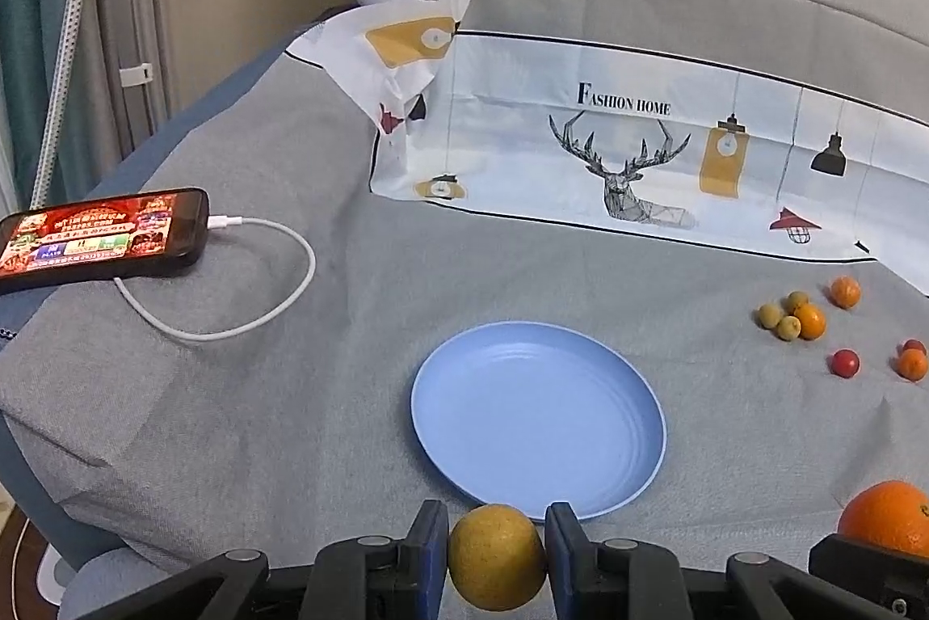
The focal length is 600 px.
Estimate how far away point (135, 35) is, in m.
0.642
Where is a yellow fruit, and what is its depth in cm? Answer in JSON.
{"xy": [497, 550], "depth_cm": 12.5}
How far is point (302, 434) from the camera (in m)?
0.402
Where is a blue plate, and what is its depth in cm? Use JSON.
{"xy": [532, 415], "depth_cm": 46.5}
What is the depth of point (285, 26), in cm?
82.9
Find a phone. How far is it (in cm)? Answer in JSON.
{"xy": [155, 233], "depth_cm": 30.6}
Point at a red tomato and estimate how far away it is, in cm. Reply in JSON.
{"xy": [842, 360], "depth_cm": 55.1}
